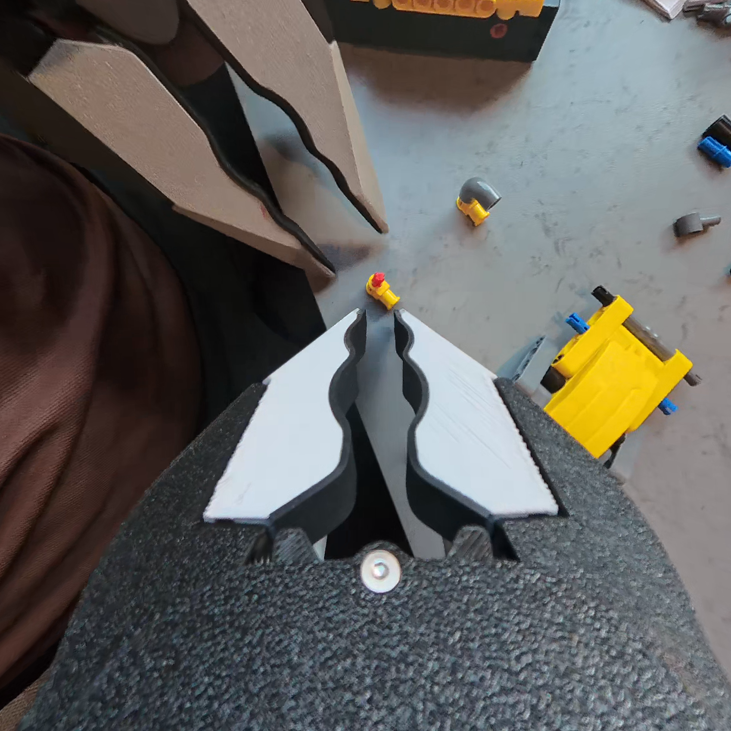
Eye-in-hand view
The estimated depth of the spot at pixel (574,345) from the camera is 5.2 inches.
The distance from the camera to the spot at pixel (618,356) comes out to 5.0 inches.
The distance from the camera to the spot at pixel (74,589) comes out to 7.9 inches.
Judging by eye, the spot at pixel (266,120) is 6.3 inches from the camera.
